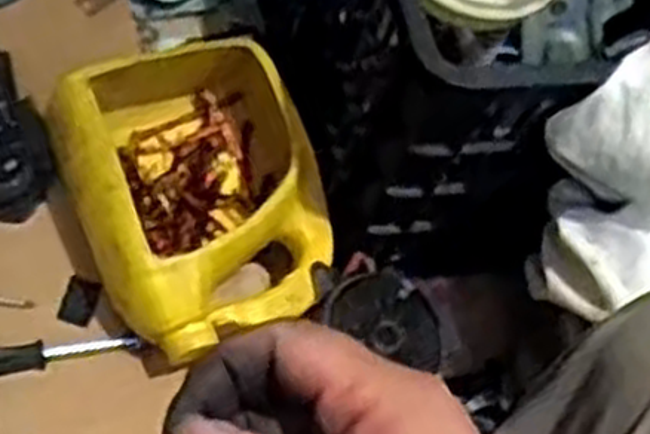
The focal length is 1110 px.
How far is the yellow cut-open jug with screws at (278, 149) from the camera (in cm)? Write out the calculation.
Edges: (79, 68), (189, 362)
Real size ~ 23.6 cm
Apparent size = sqrt((189 - 79)**2 + (362 - 68)**2) = 314 px
Distance = focal length * real size / apparent size = 1110 * 23.6 / 314 = 83.4 cm
